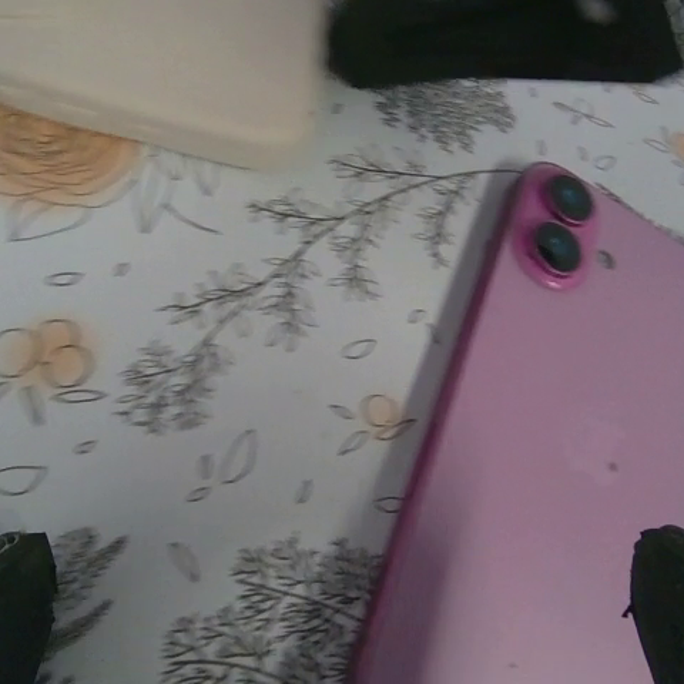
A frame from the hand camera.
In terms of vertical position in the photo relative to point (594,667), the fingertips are further up.
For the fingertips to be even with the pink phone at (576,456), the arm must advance 43 millimeters.
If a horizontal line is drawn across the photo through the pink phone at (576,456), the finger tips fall below it.
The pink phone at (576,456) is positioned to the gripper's right.
